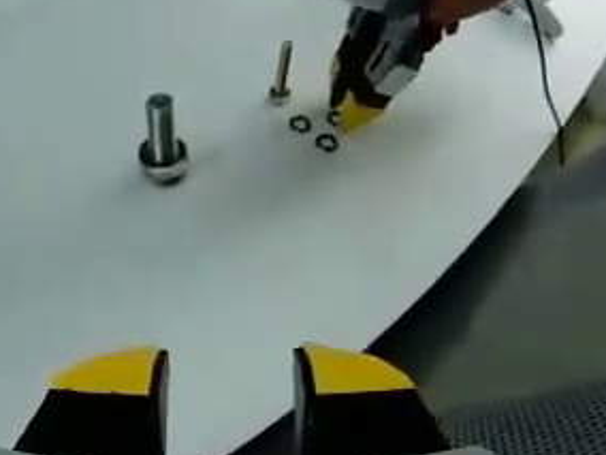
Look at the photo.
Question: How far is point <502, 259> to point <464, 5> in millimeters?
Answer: 193 mm

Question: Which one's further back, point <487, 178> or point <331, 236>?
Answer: point <487, 178>

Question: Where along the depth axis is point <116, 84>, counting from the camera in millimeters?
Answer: 361 mm

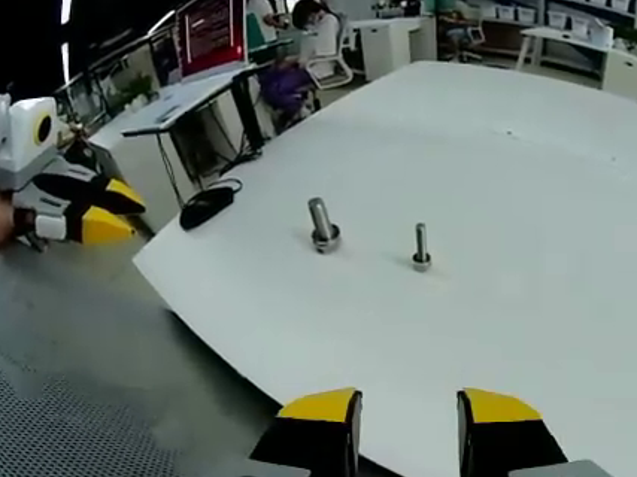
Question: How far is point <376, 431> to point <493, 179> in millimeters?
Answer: 381 mm

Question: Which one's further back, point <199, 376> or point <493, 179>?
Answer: point <493, 179>

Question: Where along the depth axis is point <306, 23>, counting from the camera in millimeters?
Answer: 2259 mm

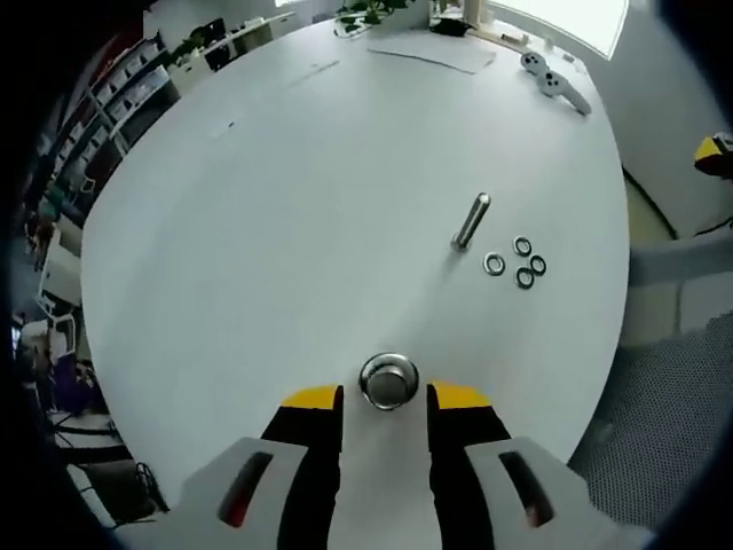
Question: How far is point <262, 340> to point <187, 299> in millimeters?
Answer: 104 mm

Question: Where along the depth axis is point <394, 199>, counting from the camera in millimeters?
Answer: 204 mm

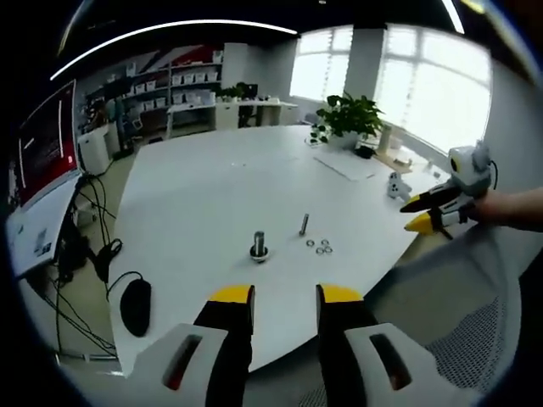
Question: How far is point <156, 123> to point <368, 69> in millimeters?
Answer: 4956 mm

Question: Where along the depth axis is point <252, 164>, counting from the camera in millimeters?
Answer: 683 mm

